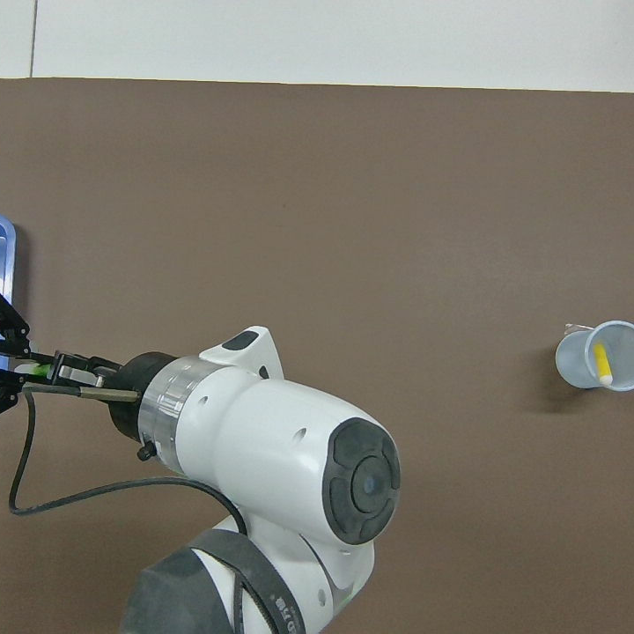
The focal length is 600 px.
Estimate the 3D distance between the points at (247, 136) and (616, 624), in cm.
87.2
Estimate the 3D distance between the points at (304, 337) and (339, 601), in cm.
50.6
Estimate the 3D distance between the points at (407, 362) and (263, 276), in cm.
24.5
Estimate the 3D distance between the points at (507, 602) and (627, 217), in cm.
59.0
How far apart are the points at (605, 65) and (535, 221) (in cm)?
28.4
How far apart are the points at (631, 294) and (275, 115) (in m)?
0.60
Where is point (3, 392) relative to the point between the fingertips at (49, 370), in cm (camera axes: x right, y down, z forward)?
-2.3, 1.6, -5.5
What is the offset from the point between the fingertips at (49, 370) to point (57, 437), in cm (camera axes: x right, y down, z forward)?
-7.3, 11.4, 21.8
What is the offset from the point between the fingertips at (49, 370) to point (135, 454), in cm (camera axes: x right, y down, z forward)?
3.7, 13.8, 21.6
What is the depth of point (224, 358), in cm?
45.1
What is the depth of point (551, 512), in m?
0.85
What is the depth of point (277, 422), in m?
0.36
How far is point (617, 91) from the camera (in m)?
0.93
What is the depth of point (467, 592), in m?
0.83
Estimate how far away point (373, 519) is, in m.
0.35
